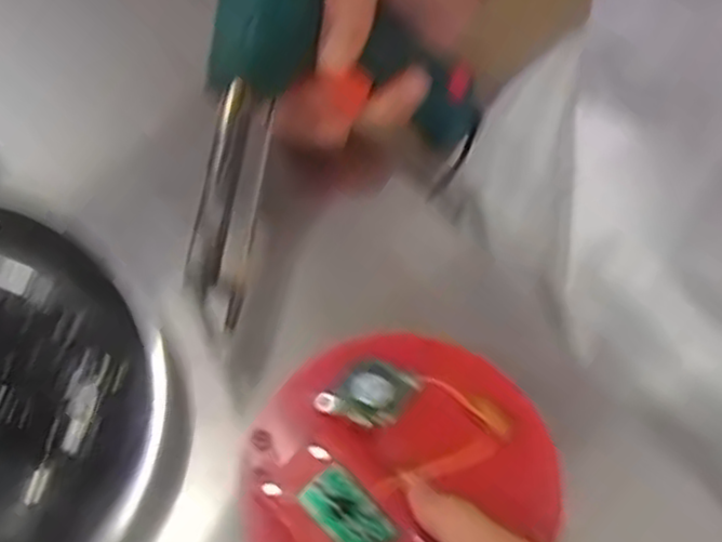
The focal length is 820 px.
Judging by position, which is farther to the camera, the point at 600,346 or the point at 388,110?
the point at 600,346

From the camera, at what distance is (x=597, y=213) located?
0.418 m

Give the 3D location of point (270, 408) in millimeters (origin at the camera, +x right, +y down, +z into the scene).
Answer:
(-38, 58, 335)

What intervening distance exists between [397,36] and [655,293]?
17.2 centimetres

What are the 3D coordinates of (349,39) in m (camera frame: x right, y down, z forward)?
(-0.006, -0.092, 0.349)

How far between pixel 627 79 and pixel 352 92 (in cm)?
12.0

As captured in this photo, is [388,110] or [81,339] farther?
[388,110]

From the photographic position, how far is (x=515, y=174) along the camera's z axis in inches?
19.63

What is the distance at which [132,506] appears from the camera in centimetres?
28.0

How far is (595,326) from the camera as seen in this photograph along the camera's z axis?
0.439 metres

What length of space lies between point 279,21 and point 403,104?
0.075 m

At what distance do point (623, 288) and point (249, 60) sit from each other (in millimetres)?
216

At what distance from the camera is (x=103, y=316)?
34.9 cm

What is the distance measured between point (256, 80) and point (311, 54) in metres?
0.028

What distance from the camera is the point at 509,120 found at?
509mm

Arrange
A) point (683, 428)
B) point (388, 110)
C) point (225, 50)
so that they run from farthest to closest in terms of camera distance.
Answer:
point (683, 428) → point (388, 110) → point (225, 50)

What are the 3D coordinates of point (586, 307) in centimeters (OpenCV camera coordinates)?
(11.4, 2.1, 43.8)

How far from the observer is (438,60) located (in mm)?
409

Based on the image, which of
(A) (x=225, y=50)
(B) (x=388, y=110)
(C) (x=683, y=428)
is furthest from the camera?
(C) (x=683, y=428)

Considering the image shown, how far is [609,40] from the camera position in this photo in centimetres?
39.0

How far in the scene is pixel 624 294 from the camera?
424mm

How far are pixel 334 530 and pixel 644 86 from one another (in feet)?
0.762
